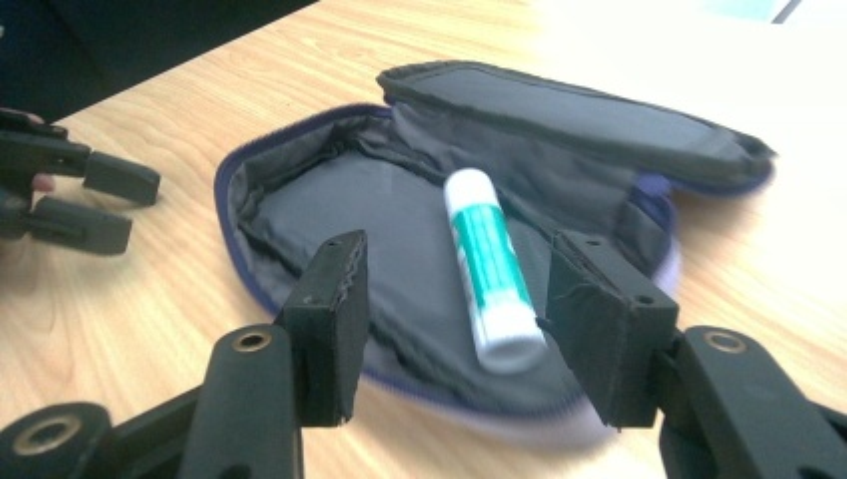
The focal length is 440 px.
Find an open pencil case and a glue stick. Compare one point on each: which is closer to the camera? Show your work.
Open pencil case: pixel (300, 200), depth ~ 24.8 cm
Glue stick: pixel (486, 268), depth ~ 17.8 cm
Depths: 17.8 < 24.8
Closer to the camera: glue stick
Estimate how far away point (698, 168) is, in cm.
17.9
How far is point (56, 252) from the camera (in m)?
0.27
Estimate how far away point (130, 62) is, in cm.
101.6
